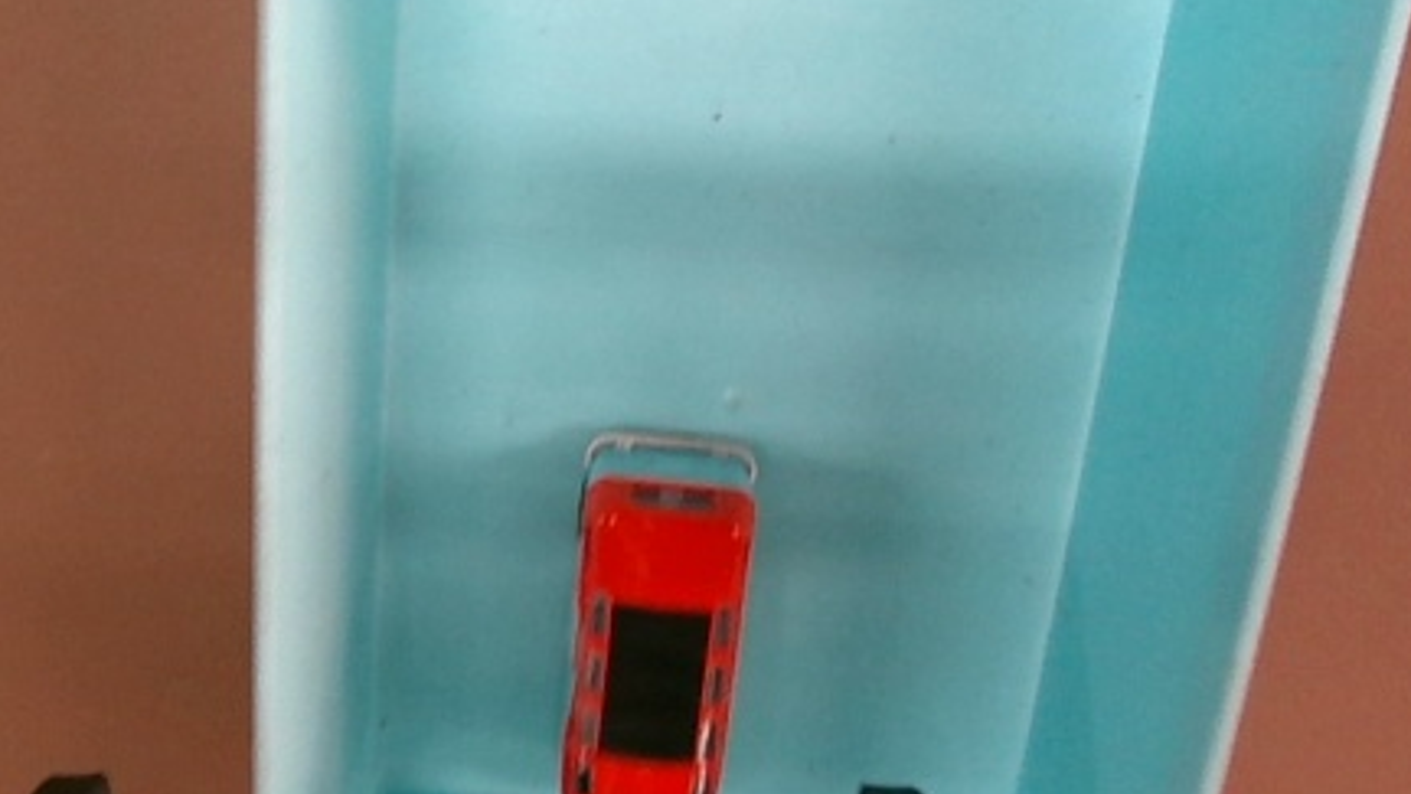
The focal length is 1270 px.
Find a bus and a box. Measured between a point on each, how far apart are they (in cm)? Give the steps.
Bus: at (661, 678), depth ≈ 35.5 cm
Box: at (305, 390), depth ≈ 31.7 cm
Difference in the image plane ≈ 12.3 cm
Depth difference = 35.5 − 31.7 = 3.8 cm
Straight-line distance = √(difference in the image plane² + depth difference²) = √(12.3² + 3.8²) = 12.9 cm
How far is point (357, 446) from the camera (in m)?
0.373
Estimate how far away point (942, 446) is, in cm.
39.3
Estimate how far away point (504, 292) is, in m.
0.386
